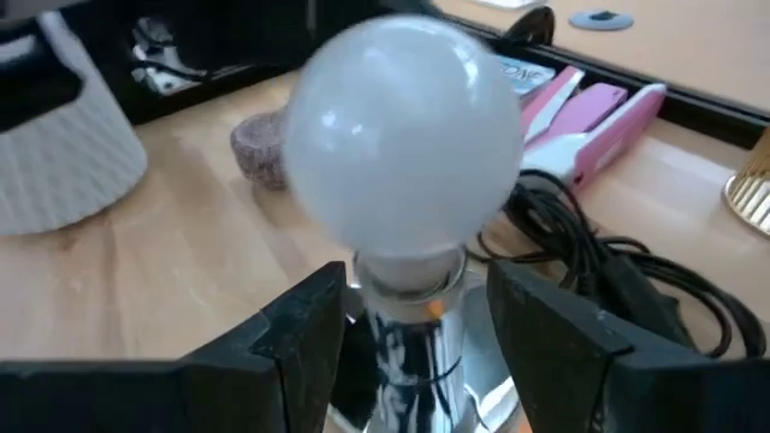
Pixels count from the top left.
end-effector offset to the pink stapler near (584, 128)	right by 12.4 cm, up by 1.8 cm and forward by 17.1 cm
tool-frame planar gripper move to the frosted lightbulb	left by 0.7 cm and up by 4.4 cm
